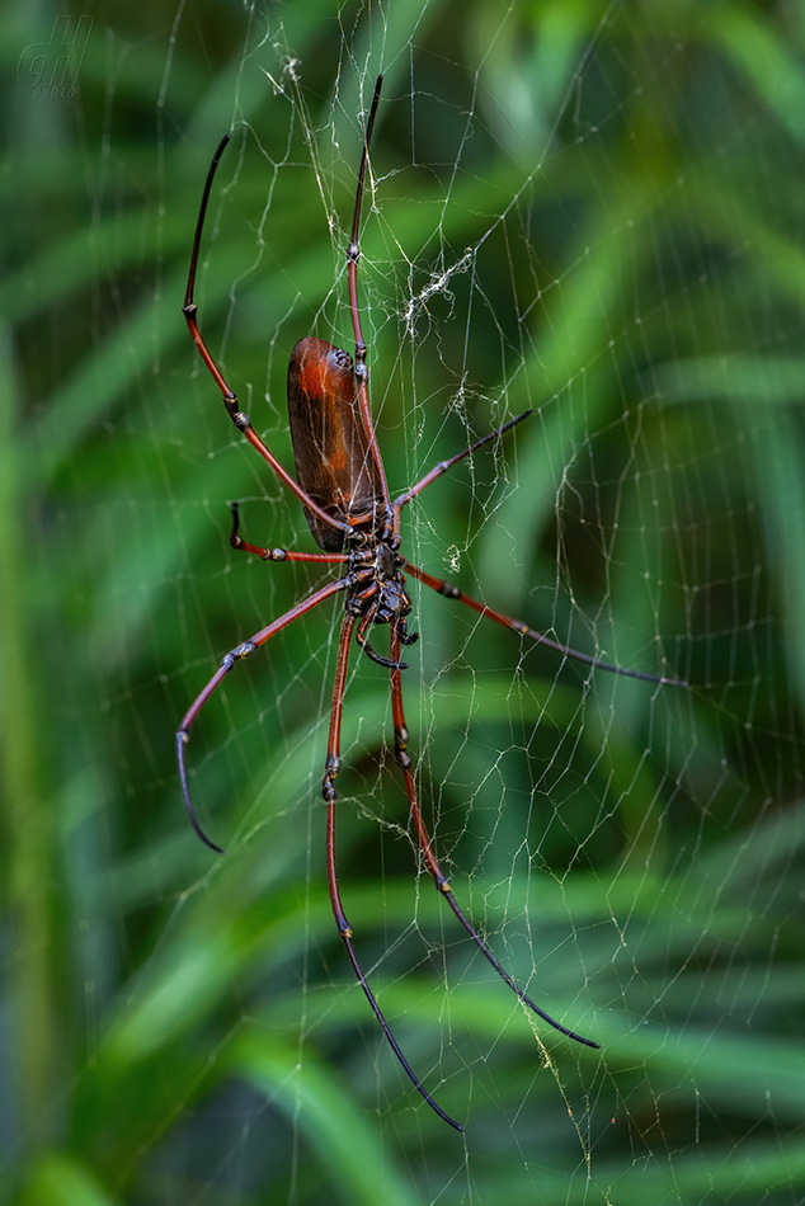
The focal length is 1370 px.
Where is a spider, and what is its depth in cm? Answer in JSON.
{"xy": [367, 564], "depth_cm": 20.9}
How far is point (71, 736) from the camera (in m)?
0.296
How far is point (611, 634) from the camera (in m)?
0.265
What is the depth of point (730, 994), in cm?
23.5
